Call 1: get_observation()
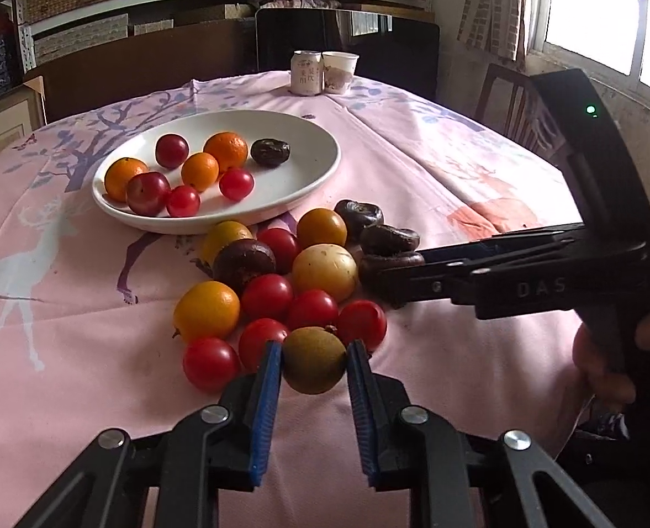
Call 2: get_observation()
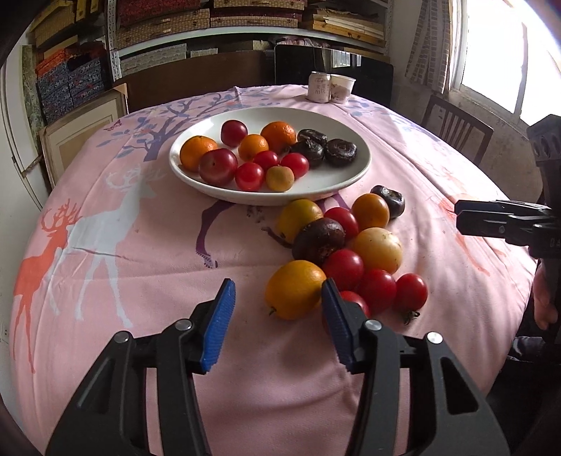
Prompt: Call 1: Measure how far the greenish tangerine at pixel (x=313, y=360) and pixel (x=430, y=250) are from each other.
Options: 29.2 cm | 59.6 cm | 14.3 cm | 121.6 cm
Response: 14.3 cm

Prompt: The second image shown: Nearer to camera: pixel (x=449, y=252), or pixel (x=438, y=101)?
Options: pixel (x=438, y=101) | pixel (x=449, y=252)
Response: pixel (x=449, y=252)

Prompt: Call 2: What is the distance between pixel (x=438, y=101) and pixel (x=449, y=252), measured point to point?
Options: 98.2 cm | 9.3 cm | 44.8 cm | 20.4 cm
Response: 98.2 cm

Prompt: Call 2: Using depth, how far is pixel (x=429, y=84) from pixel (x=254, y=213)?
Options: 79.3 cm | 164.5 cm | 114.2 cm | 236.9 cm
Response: 164.5 cm

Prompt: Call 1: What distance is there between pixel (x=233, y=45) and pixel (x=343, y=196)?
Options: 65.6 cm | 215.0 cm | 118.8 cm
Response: 118.8 cm

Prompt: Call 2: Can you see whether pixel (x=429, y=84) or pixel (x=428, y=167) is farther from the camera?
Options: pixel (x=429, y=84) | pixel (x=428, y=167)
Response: pixel (x=429, y=84)

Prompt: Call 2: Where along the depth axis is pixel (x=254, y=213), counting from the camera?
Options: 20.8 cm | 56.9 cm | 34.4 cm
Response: 20.8 cm

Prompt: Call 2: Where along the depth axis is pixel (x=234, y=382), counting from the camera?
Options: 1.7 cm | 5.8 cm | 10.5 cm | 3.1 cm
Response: 10.5 cm

